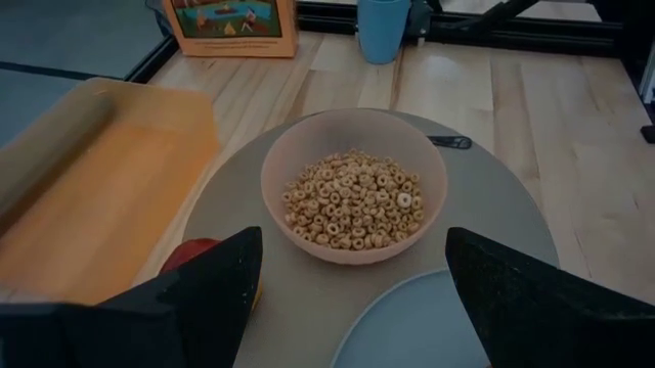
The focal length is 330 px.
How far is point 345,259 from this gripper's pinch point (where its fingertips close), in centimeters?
16.7

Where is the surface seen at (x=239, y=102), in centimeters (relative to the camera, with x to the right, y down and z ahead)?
(-13.2, -12.5, 48.7)

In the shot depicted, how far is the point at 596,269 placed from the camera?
1.029 ft

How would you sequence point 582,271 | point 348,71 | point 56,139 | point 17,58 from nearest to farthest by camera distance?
point 582,271 → point 56,139 → point 348,71 → point 17,58

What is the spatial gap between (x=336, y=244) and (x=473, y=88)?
1.105 ft

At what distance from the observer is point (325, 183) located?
1.080 ft

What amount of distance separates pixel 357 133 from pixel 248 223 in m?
0.156

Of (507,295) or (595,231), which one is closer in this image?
(507,295)

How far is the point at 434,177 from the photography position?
1.047ft

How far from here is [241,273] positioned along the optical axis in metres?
0.087

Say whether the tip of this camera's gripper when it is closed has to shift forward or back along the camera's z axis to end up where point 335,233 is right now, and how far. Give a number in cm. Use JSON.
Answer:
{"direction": "forward", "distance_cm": 19.9}

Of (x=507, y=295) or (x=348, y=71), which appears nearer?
(x=507, y=295)

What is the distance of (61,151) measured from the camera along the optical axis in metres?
0.411

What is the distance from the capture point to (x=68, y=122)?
412mm

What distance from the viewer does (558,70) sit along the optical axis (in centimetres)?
50.6

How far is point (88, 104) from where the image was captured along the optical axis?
0.431m

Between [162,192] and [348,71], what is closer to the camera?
[162,192]

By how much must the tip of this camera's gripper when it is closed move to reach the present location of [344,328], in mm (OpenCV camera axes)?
(2, 104, 177)

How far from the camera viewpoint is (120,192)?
38.8cm

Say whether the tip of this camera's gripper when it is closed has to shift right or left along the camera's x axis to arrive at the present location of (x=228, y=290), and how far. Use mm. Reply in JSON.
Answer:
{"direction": "left", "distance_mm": 34}

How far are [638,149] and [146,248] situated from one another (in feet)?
1.907

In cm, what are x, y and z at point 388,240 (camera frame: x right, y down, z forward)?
(5.4, 4.9, 30.7)

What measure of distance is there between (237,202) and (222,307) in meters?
0.309

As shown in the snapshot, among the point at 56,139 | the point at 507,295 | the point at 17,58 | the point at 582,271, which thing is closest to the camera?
the point at 507,295

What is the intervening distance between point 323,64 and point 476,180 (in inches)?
12.03

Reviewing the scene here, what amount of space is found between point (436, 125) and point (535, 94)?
166mm

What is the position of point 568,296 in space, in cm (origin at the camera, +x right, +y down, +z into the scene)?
(4.5, 2.1, 6.2)
